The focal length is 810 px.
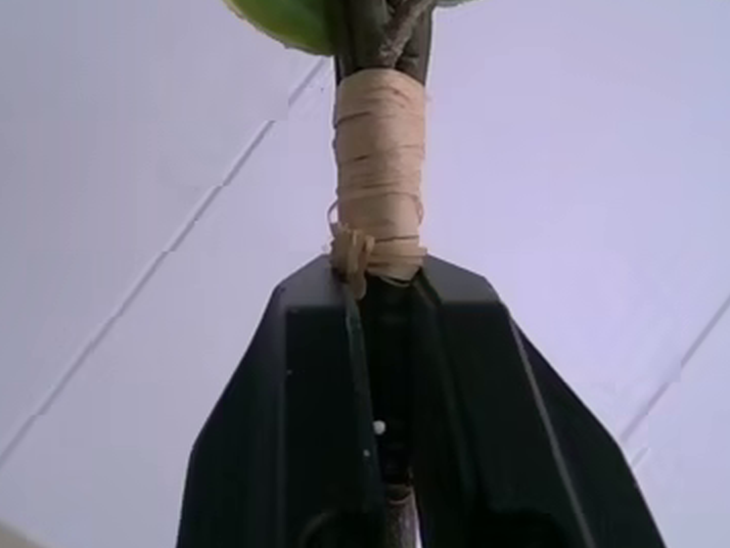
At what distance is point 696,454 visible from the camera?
2.309ft

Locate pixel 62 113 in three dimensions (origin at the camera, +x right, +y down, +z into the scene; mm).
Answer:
(-195, -103, 500)

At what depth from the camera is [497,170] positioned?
58.4cm

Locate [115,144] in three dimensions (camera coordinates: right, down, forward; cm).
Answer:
(-16.4, -8.5, 51.5)

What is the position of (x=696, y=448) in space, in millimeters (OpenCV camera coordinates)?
(273, 144, 702)

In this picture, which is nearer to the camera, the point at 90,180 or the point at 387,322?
the point at 387,322

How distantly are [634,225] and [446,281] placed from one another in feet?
1.868

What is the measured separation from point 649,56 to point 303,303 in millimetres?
571

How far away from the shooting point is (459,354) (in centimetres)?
7.7

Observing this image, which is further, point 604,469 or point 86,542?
point 86,542

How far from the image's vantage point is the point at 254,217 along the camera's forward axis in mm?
555

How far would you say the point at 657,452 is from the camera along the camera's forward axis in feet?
2.269

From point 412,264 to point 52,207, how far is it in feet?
1.533

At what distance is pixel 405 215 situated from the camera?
0.097 metres

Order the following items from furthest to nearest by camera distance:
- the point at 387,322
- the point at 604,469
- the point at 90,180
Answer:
the point at 90,180
the point at 387,322
the point at 604,469

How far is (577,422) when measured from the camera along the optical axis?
0.239ft

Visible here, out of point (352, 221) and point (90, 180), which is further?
point (90, 180)

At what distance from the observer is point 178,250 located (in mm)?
544

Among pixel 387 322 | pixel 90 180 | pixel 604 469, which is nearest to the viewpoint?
pixel 604 469

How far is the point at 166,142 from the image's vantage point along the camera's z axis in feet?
1.722

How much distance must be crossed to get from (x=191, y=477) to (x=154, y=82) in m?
0.484

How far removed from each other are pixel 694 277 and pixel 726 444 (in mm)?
158

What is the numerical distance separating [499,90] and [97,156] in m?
0.279
